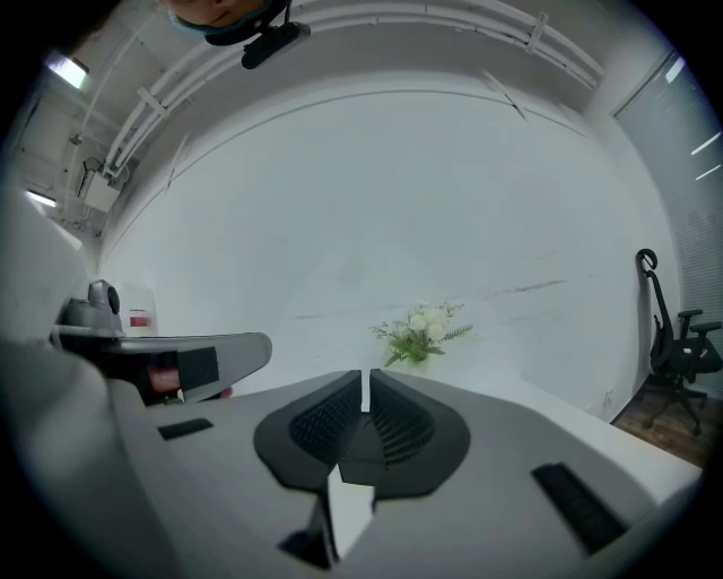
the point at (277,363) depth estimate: 49.4 cm
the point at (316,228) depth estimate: 52.4 cm
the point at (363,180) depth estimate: 52.8 cm
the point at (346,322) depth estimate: 48.5 cm
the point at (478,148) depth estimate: 50.0 cm
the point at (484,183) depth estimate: 48.4 cm
